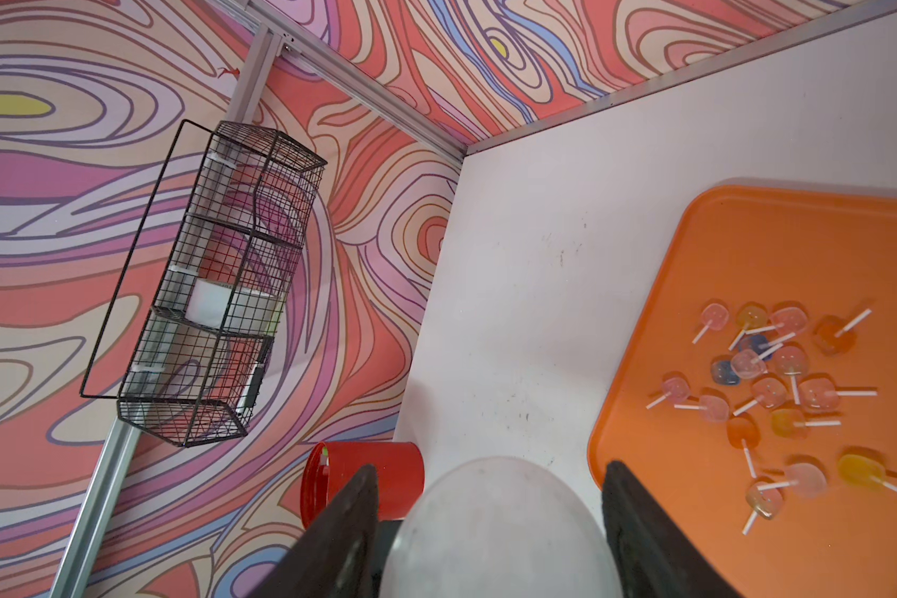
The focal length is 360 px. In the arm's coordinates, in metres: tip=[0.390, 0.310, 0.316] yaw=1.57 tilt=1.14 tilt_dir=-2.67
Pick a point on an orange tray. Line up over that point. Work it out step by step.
Orange tray: at (802, 248)
Where the gripper would land: (495, 482)
Offset right in the picture ≈ 0.081 m
Offset up in the picture ≈ 0.168 m
Picture right, in the arm's axes = (cos(yaw), sin(yaw)) = (cos(1.57), sin(1.57)) = (0.001, 1.000)
Picture up, in the arm's axes = (-sin(yaw), cos(yaw)) = (-1.000, 0.001)
Move = offset right · picture right + offset up · picture up = 0.081 · (0.001, 1.000) + 0.168 · (-1.000, 0.001) = (-0.168, 0.081) m
New position = tip + move = (0.390, 0.310) + (-0.168, 0.081) = (0.222, 0.391) m
Length of the move = √((-0.168)² + 0.081²) = 0.187 m
Lined up before the move (within 0.02 m)? 0.187 ≥ 0.02, so no
